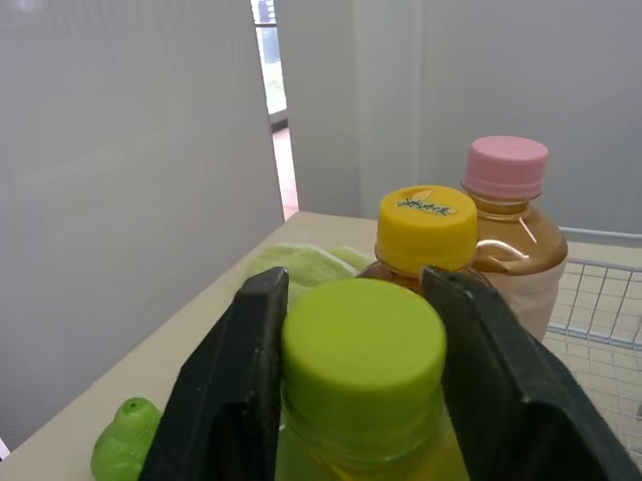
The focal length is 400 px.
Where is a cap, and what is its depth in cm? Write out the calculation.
Location: (507, 165)
Edges: (467, 159), (544, 174)
Apparent size = sqrt((544 - 467)^2 + (174 - 159)^2) = 78 px
Actual size: about 3.0 cm
Depth = focal length * actual size / apparent size = 400 * 3.0 / 78 = 15.4 cm
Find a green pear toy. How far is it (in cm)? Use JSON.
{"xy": [121, 448], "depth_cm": 33.5}
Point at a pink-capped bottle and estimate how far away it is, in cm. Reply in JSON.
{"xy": [523, 250], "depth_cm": 16.7}
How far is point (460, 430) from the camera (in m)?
0.075
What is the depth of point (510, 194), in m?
0.158
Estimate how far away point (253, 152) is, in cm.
83.4
